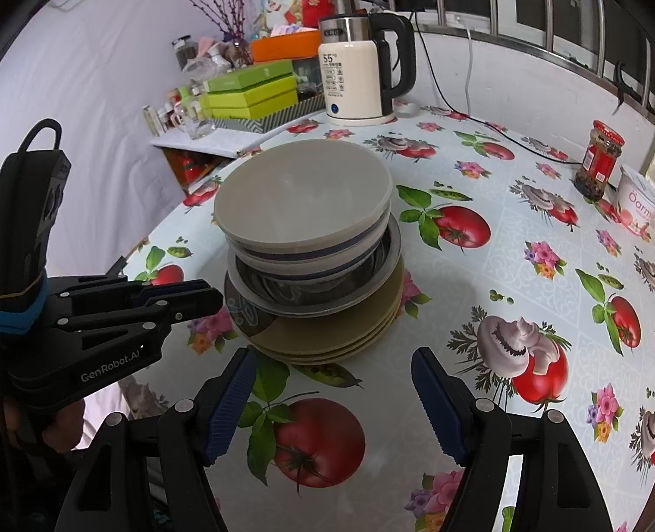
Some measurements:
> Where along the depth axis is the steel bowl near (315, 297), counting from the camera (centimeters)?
About 16.3 cm
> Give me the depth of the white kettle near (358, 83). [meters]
About 0.403 m
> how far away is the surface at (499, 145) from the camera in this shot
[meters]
About 0.386 m
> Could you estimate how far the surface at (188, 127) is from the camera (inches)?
About 23.6 in
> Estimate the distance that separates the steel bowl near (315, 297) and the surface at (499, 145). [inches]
About 18.5 in
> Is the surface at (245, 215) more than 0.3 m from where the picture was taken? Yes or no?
No
